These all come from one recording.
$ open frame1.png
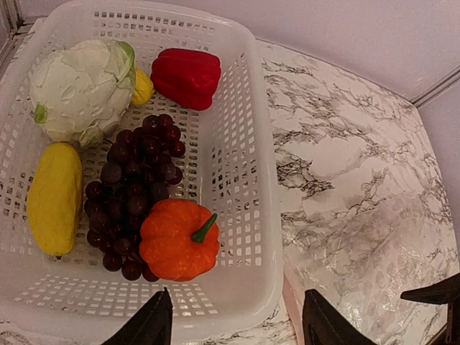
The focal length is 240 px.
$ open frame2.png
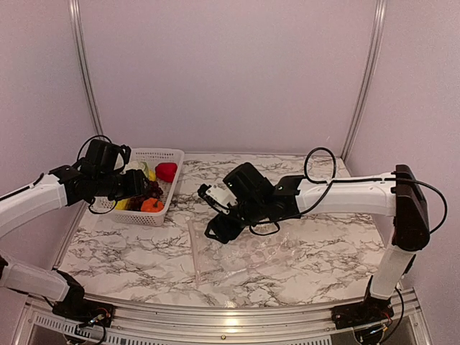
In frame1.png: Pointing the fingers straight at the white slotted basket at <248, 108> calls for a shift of 13 mm to the right and 50 mm up.
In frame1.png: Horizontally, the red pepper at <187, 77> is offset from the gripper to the left.
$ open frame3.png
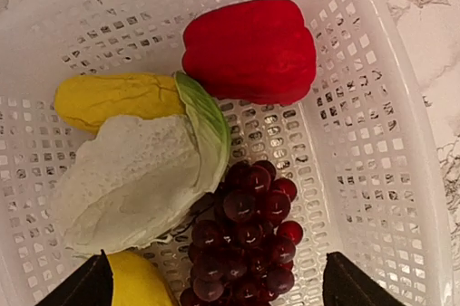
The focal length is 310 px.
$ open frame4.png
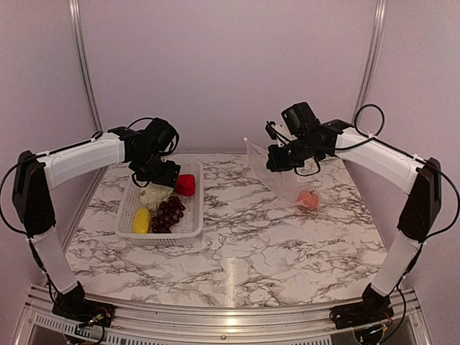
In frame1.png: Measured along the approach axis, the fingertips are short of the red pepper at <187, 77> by 232 mm.
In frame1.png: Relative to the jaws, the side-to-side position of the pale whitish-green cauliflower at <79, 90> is 144 mm to the left.
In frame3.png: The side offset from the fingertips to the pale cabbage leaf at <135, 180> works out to 37 mm to the left.
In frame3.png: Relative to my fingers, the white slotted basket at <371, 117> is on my right.
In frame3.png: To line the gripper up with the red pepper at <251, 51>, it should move 23 mm to the right and 44 mm up.
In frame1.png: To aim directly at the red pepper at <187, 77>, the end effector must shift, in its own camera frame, up.
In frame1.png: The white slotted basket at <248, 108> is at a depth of 249 mm.
